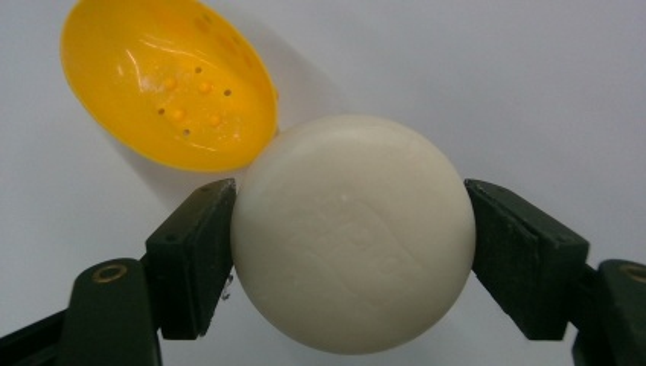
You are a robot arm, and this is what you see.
Question: How far does the ball located at column 351, row 232 lie from the point of view of this shot? If it isn't there, say unknown.
Answer: 70 millimeters or so.

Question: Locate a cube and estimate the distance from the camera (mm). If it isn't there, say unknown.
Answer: unknown

